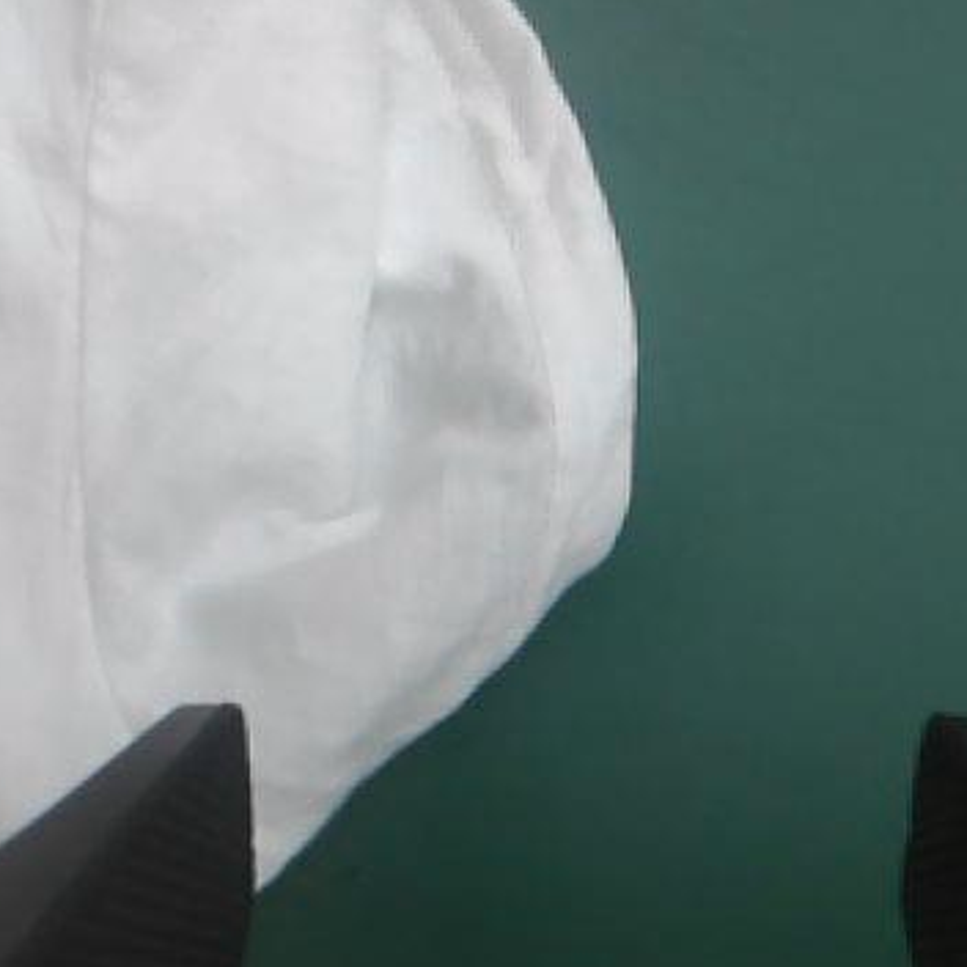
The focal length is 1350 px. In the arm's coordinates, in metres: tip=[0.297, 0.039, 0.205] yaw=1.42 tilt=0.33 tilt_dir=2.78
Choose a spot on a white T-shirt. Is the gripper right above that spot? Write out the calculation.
White T-shirt: at (166, 314)
Spot straight below the gripper: (527, 609)
Offset right in the picture ≈ -0.062 m
Offset up in the picture ≈ 0.049 m
Picture right, in the arm's axes = (cos(yaw), sin(yaw)) = (cos(1.42), sin(1.42)) = (0.150, 0.989)
Picture up, in the arm's axes = (-sin(yaw), cos(yaw)) = (-0.989, 0.150)
Move = offset right × picture right + offset up × picture up = -0.062 × (0.150, 0.989) + 0.049 × (-0.989, 0.150) = (-0.058, -0.054) m
Goal = tip + move = (0.297, 0.039) + (-0.058, -0.054) = (0.239, -0.015) m
Length of the move = √((-0.058)² + (-0.054)²) = 0.079 m
Lined up (within 0.02 m)? 0.079 ≥ 0.02, so no
